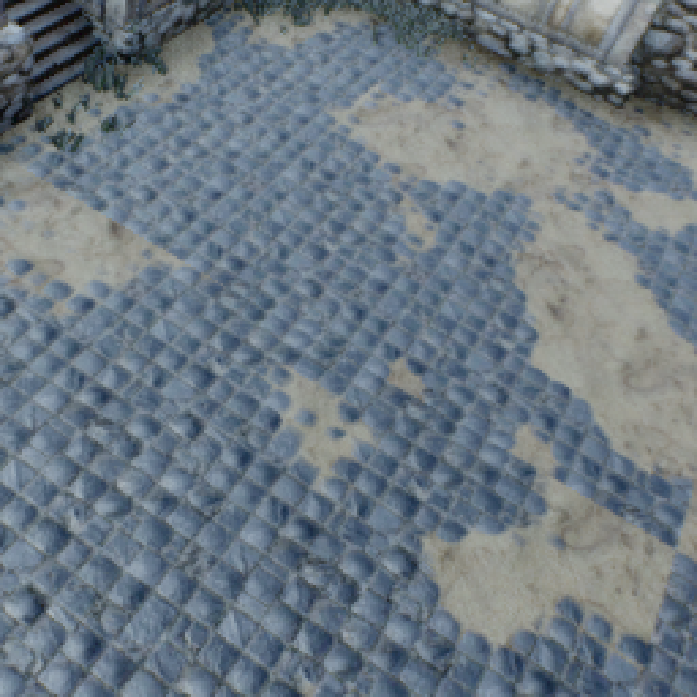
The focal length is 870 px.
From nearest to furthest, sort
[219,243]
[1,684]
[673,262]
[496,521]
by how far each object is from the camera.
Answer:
1. [1,684]
2. [496,521]
3. [219,243]
4. [673,262]

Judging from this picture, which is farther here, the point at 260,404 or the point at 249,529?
the point at 260,404

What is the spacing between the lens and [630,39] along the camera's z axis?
12647 millimetres

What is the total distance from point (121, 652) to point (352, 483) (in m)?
2.38

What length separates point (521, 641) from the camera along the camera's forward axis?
6.70 meters

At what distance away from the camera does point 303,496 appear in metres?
6.94

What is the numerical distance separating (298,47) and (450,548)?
7.41 metres

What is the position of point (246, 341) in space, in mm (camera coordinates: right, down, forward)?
(-961, -58, 7879)

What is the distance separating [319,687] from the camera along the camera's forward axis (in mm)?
5927

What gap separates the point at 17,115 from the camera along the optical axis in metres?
8.89

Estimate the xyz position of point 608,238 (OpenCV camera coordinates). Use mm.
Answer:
(2882, -1249, 10694)

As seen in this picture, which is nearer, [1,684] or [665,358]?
[1,684]

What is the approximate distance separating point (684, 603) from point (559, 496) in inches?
47.9

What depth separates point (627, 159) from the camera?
39.6 ft

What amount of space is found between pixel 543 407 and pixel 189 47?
631 cm

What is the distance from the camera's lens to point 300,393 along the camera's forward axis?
7.66 m

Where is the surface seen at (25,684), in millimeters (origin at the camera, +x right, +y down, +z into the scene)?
(-2074, 2163, 5269)

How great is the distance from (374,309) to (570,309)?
87.0 inches

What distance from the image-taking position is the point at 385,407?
7858 mm

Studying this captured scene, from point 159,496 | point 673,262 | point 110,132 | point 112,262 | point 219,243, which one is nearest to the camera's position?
point 159,496

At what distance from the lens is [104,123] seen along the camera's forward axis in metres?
9.28

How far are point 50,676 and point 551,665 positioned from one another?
361cm

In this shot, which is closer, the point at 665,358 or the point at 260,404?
the point at 260,404
